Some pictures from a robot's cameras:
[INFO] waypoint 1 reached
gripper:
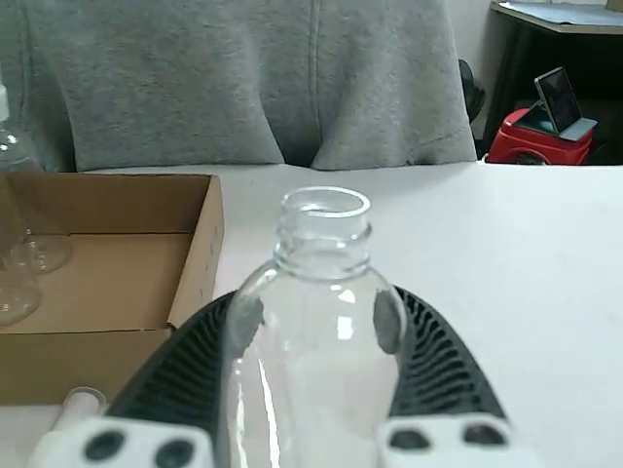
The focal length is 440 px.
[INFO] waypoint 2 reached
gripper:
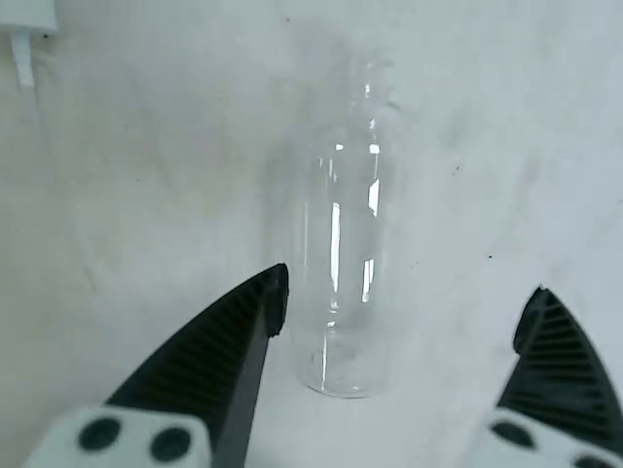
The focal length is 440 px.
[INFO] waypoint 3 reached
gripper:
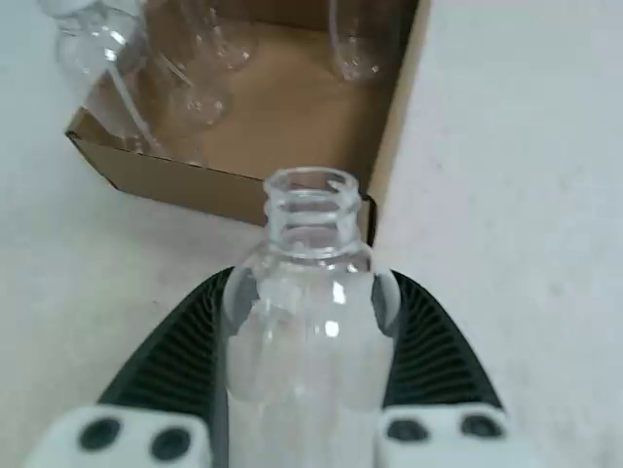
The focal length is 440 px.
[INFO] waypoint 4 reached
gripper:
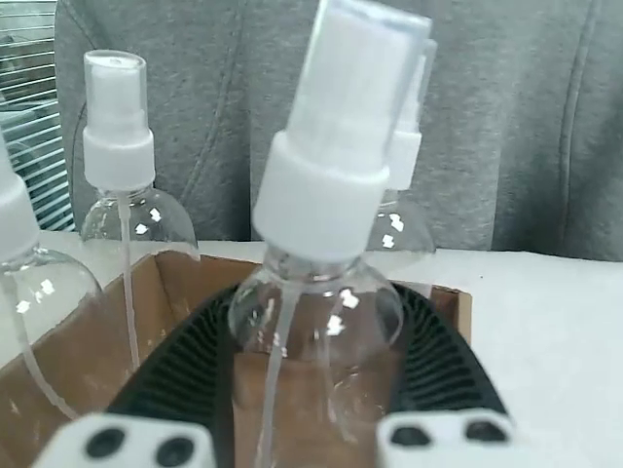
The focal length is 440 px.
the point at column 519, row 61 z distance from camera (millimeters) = 261
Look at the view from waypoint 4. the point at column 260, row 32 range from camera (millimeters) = 270
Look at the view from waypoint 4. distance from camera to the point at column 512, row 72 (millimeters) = 263
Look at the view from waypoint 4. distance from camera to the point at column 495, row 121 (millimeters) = 275
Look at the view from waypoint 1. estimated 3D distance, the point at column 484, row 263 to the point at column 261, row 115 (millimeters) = 276
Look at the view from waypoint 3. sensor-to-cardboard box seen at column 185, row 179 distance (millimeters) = 227
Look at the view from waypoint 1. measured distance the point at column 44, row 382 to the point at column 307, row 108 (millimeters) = 355
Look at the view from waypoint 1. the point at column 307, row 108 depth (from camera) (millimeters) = 481
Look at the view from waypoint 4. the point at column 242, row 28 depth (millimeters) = 273
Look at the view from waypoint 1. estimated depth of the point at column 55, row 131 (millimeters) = 462
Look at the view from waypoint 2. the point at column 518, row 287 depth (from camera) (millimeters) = 184
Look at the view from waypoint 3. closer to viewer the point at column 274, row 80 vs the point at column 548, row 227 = point at column 548, row 227
